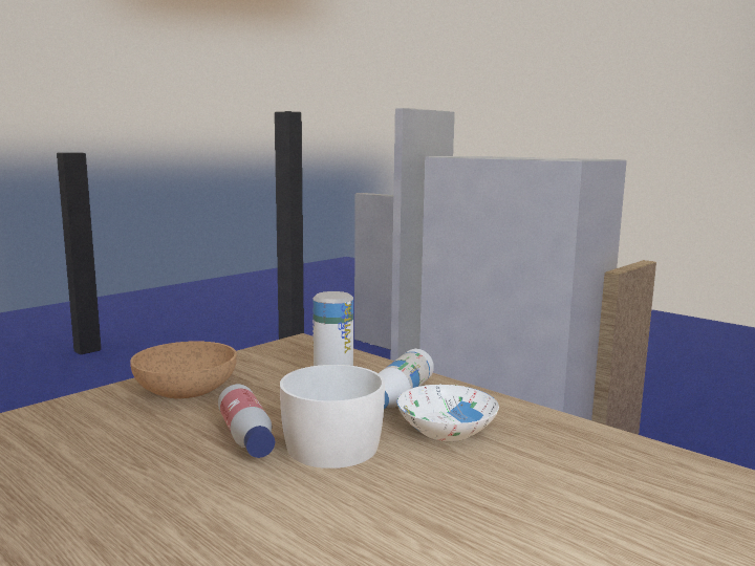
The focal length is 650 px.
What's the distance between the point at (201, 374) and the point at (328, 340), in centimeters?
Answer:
16cm.
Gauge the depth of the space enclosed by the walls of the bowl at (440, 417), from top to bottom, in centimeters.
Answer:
3cm.
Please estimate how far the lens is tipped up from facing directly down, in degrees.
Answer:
78 deg.
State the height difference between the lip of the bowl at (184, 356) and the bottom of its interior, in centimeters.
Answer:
4cm.
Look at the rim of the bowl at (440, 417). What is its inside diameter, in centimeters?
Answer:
12cm.
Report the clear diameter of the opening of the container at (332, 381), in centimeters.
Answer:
11cm.
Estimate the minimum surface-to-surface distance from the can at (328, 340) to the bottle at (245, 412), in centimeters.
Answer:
10cm.
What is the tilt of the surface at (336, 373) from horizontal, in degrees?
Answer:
90 deg.
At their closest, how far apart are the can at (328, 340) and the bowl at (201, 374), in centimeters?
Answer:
11cm.
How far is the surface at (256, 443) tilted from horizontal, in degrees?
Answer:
90 deg.
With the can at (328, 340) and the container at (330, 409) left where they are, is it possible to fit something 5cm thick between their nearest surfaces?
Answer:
Yes.
